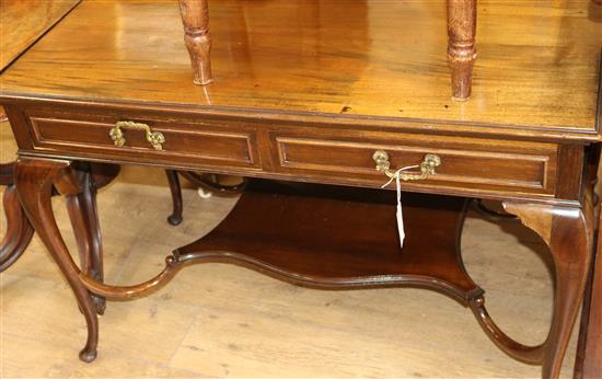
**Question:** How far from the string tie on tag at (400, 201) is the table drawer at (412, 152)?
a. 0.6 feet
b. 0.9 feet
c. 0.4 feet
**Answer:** c

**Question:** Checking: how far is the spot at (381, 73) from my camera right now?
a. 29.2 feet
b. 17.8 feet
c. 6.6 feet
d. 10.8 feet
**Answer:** c

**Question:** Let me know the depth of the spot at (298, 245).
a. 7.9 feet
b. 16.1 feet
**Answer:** a

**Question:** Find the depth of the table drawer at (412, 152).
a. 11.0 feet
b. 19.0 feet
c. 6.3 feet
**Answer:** c

